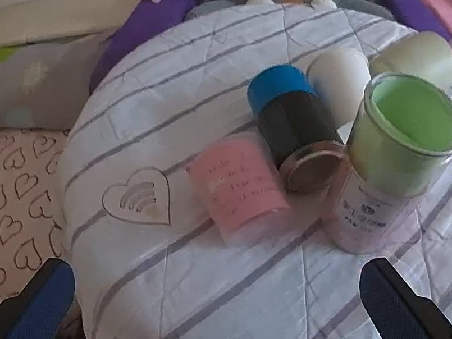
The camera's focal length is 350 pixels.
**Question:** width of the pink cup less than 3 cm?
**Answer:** no

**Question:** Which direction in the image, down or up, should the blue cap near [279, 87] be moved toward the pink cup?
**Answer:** down

